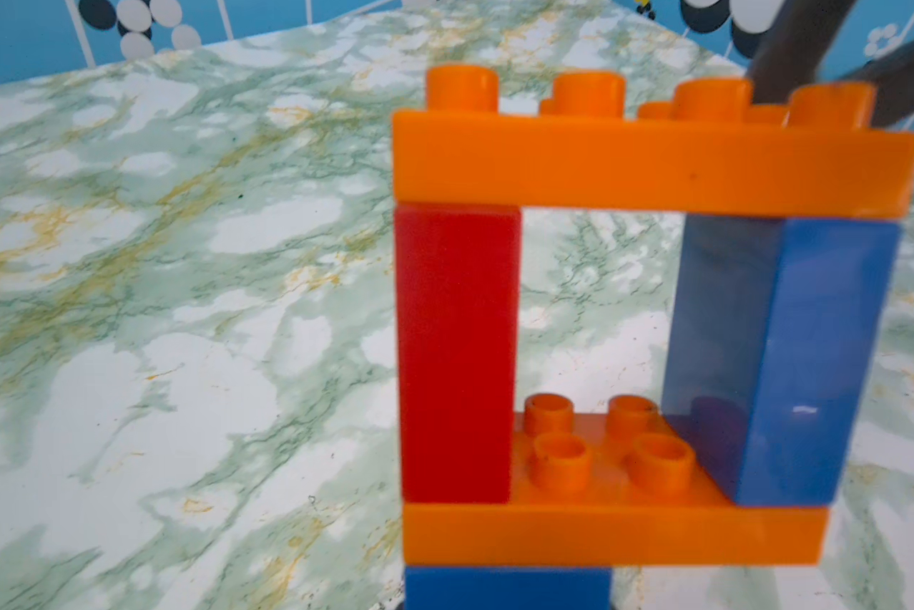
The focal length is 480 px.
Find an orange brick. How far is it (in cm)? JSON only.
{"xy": [613, 497], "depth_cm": 7.0}
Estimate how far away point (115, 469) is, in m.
0.208
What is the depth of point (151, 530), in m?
0.196
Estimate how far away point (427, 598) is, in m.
0.072
